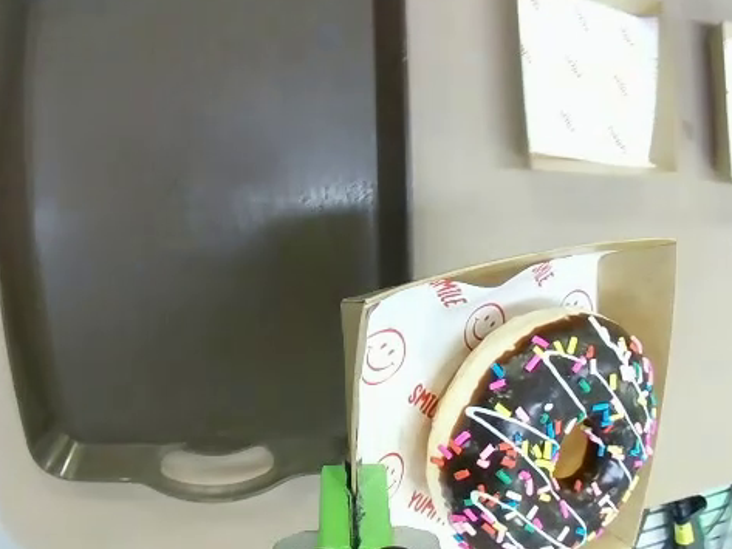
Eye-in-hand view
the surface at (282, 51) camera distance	35.7 centimetres
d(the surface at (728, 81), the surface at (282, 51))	37.0 centimetres
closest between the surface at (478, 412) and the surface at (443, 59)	the surface at (478, 412)
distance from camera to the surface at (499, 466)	15.7 centimetres
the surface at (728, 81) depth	39.6 centimetres
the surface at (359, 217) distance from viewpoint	38.1 centimetres
